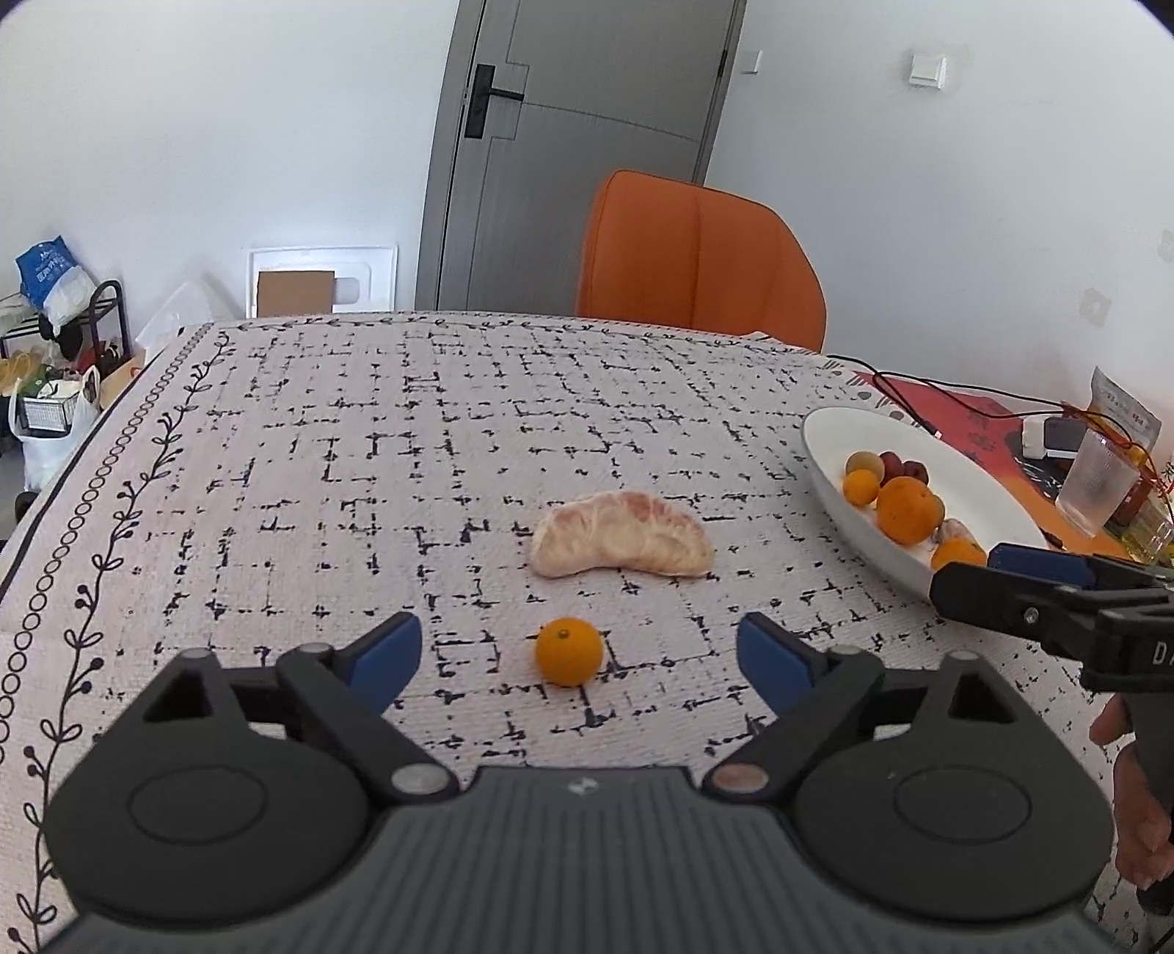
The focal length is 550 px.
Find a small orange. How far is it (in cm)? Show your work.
Position in the image: (569, 650)
Opposite edges: (535, 652), (603, 652)
Size in the image = 603 − 535 = 68 px
True size ≈ 2.4 cm
Depth = focal length × true size / size in the image = 550 × 2.4 / 68 = 19.4 cm
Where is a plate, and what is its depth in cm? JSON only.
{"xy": [972, 494], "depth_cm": 34.2}
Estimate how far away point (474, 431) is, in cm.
31.0
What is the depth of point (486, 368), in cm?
38.5
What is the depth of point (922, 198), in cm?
85.8
